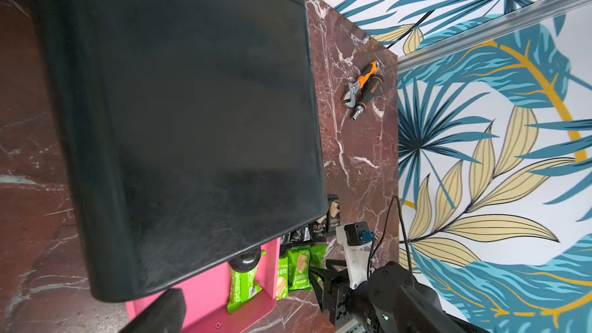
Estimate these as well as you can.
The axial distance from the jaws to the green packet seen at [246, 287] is 14.3 centimetres.
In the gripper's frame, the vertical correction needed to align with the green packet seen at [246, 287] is 18.6 centimetres down.
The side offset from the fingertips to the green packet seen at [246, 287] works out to 5.8 centimetres to the left.
